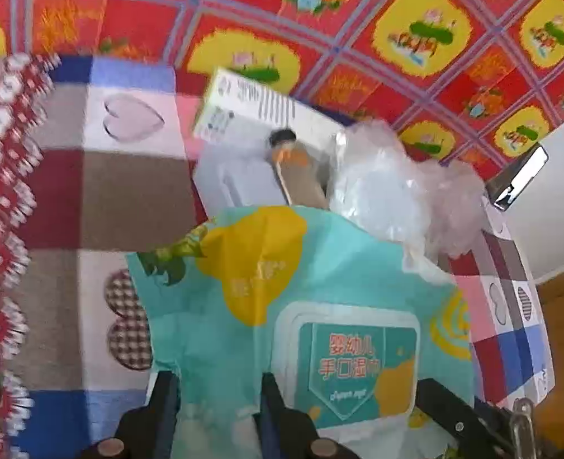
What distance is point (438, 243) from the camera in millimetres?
278

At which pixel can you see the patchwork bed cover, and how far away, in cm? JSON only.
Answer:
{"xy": [114, 191], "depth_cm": 19.9}

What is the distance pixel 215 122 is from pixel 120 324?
6.25 inches

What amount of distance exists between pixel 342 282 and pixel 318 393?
4.6 centimetres

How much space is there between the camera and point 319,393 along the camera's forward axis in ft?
0.407

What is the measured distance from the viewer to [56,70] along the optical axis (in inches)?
8.88

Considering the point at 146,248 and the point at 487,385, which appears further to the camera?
the point at 487,385

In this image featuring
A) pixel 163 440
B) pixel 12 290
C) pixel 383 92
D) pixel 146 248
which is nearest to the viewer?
pixel 163 440

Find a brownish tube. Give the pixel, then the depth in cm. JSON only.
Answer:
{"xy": [298, 174], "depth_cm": 23.6}

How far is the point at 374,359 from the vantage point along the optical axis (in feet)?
0.469

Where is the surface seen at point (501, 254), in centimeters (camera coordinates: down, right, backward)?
(2.1, 36.7, -48.5)

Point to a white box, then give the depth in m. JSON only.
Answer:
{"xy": [259, 107], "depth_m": 0.253}

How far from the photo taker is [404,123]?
1.432 ft

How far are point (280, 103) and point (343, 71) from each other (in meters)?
0.129

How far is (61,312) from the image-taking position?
0.147 meters

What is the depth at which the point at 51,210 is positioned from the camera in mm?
171

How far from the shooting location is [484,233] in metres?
0.476

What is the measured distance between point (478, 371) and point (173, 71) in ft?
1.416

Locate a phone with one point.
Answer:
(517, 179)

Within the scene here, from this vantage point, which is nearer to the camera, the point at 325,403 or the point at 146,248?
the point at 325,403

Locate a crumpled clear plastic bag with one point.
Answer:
[383, 186]

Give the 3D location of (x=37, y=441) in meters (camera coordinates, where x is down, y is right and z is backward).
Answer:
(0.098, -0.113, -0.108)
